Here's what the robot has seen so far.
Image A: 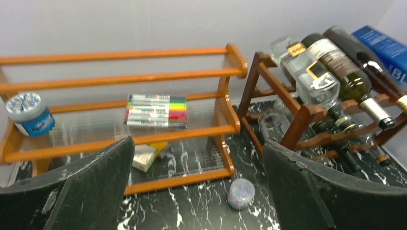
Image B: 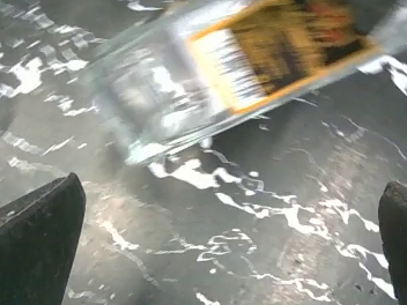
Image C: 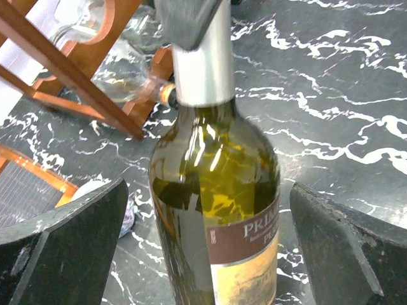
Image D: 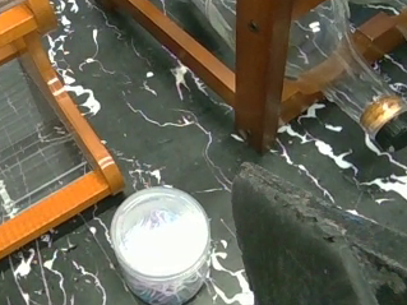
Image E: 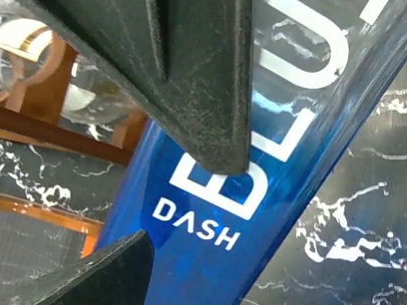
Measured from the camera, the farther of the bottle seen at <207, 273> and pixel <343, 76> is the bottle seen at <207, 273>.
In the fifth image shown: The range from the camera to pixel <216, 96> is 120mm.
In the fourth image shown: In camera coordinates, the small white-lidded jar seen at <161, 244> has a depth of 336mm.
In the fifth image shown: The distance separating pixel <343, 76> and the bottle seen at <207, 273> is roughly 84mm.
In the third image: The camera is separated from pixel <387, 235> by 76mm.
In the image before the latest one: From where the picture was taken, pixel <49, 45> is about 493mm away.
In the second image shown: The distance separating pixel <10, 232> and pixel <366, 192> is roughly 297mm.
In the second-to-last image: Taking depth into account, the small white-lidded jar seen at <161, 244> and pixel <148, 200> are 28mm apart.
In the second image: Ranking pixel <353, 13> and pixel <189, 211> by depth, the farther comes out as pixel <189, 211>.
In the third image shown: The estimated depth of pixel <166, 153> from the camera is 134mm.
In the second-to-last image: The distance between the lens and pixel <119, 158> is 426mm.
